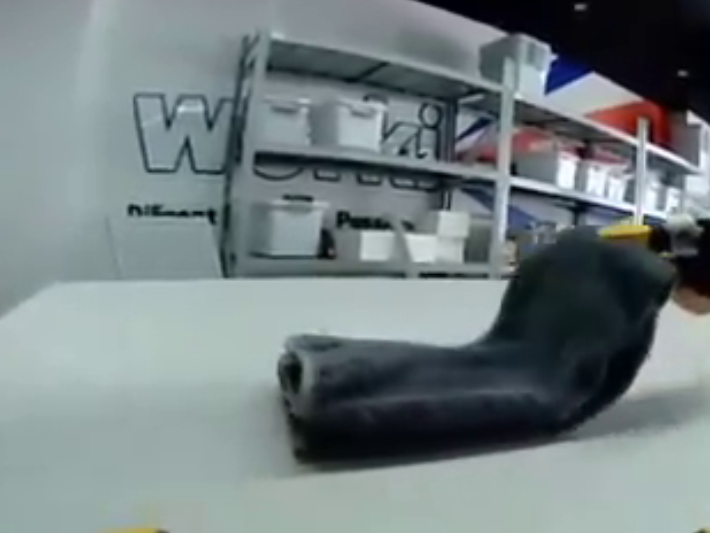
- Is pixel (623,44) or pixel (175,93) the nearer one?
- pixel (175,93)
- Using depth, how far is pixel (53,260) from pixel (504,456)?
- 3.09 m
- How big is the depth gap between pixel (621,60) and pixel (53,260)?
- 1.61 m
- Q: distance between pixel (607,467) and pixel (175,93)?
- 3.25 m
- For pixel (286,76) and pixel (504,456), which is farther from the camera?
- pixel (286,76)
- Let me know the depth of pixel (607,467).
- 0.26 m
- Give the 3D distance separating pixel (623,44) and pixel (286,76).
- 3.35 m
